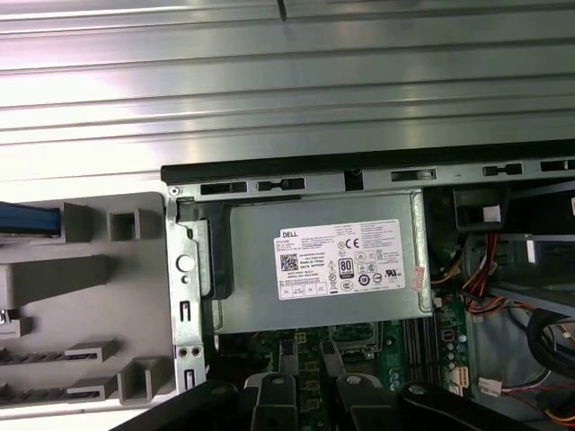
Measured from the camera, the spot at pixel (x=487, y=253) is 32 centimeters away.
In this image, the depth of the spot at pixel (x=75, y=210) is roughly 34 centimeters.
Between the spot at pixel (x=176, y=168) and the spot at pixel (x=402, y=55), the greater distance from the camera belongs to the spot at pixel (x=402, y=55).
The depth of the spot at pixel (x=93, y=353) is 34 centimeters.
